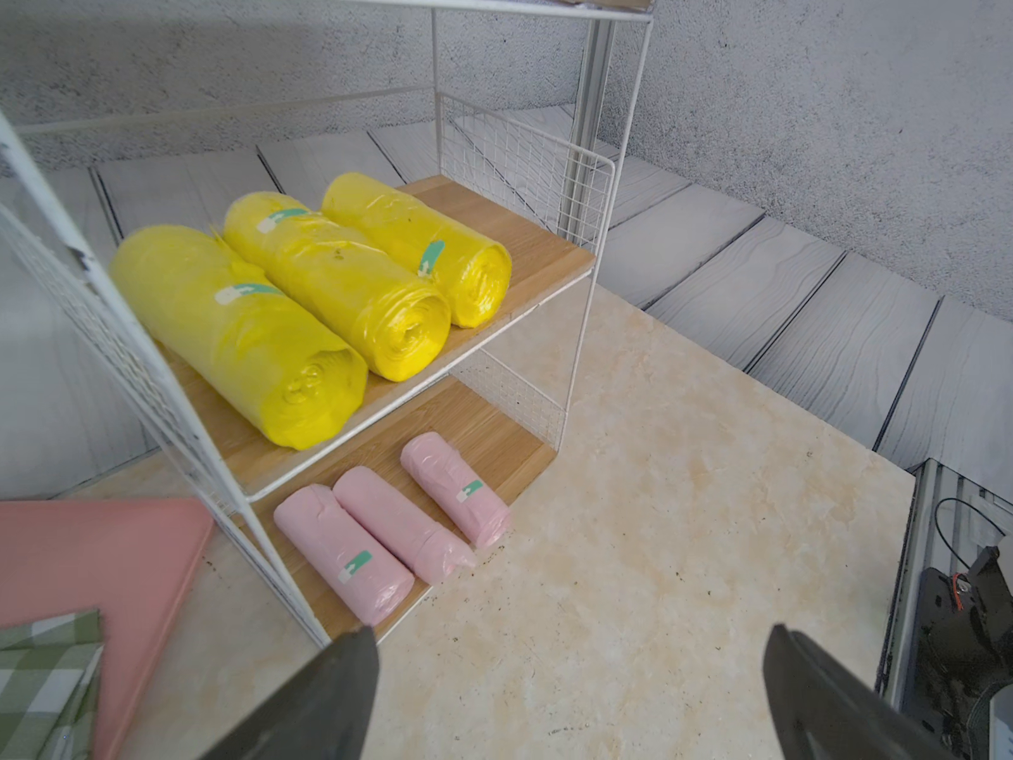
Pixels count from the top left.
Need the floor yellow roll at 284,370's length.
13.7 cm.
